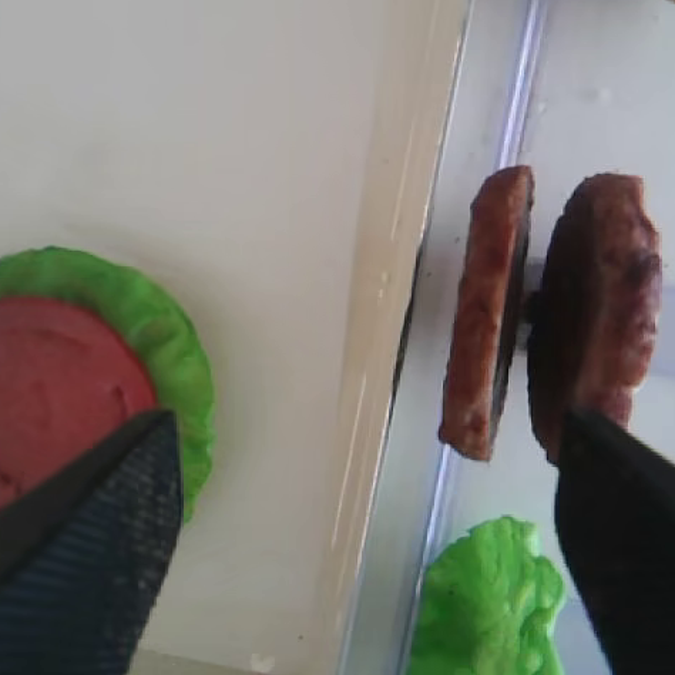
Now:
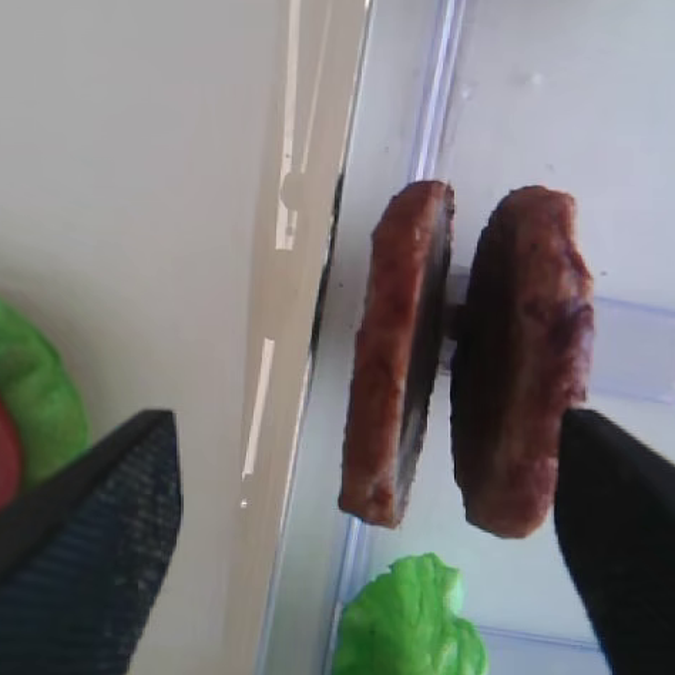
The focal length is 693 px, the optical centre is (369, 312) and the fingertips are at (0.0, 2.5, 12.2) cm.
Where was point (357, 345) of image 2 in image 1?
[460, 296]
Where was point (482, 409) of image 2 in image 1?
[560, 362]
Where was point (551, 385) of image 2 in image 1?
[626, 319]
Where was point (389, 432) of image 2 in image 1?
[487, 362]
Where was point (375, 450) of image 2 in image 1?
[474, 379]
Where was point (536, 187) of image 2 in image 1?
[607, 174]
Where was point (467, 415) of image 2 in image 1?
[545, 375]
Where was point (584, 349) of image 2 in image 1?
[654, 289]
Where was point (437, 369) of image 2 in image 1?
[515, 348]
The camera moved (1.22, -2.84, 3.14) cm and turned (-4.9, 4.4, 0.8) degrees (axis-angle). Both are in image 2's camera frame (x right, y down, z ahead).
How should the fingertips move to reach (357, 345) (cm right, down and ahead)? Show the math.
Same point in image 1: (460, 296)
Lens distortion: small
With the camera's turn undone = (460, 296) rotated by (4.9, -4.4, -0.8) degrees = (406, 236)
Shift in y = 236 - 345 = -109 px
Pixels from centre = 236 - 312 = -76 px
Depth = (focal length × move down - pixels from centre × move ahead) / shift = (693 × (-2.84) - (-76) × 3.14) / (-109) = (-1968.12 - (-238.64)) / (-109) = -1729.48 / (-109) = 15.9 cm
Right of the camera = (x - centre x) × depth / focal length = (357 - 369) × 15.9 / 693 = -0.3 cm
Down from the camera = (y - centre y) × depth / focal length = (345 - 312) × 15.9 / 693 = 0.8 cm
Offset = (right, down, depth) - fingertips = (-0.3, 0.8, 15.9) - (0.0, 2.5, 12.2) = (-0.3, -1.7, 3.7) cm
Between the fingers? no
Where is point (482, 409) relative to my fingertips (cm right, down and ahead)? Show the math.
Same point in image 1: (560, 362)
Lens distortion: small
With the camera's turn undone = (560, 362) rotated by (4.9, -4.4, -0.8) degrees = (504, 300)
Shift in y = 300 - 409 = -109 px
Pixels from centre = 300 - 312 = -12 px
Depth = (focal length × move down - pixels from centre × move ahead) / shift = (693 × (-2.84) - (-12) × 3.14) / (-109) = (-1968.12 - (-37.68)) / (-109) = -1930.44 / (-109) = 17.7 cm
Right of the camera = (x - centre x) × depth / focal length = (482 - 369) × 17.7 / 693 = 2.9 cm
Down from the camera = (y - centre y) × depth / focal length = (409 - 312) × 17.7 / 693 = 2.5 cm
Offset = (right, down, depth) - fingertips = (2.9, 2.5, 17.7) - (0.0, 2.5, 12.2) = (2.9, 0.0, 5.5) cm
Between the fingers? no
